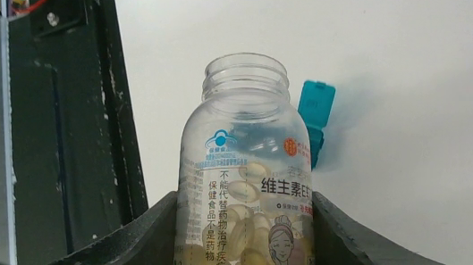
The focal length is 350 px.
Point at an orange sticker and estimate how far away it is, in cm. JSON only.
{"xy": [291, 148], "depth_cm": 12.2}
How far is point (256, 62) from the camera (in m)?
0.136
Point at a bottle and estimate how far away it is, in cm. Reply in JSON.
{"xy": [245, 238], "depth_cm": 10.7}
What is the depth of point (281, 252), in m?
0.108
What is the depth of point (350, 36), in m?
0.359
